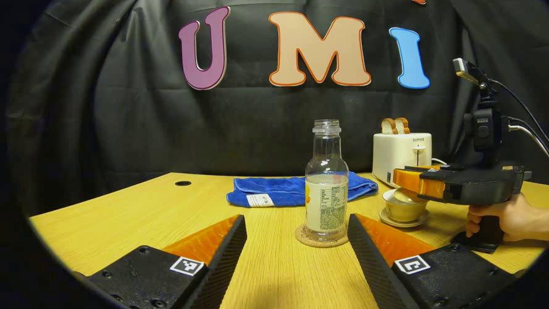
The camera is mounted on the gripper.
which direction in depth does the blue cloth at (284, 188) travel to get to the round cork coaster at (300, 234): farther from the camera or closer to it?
closer
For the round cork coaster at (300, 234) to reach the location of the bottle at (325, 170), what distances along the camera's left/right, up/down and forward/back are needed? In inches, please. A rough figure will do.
right 1 inch, then up 5 inches, then back 2 inches
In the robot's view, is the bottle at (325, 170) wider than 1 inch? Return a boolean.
true
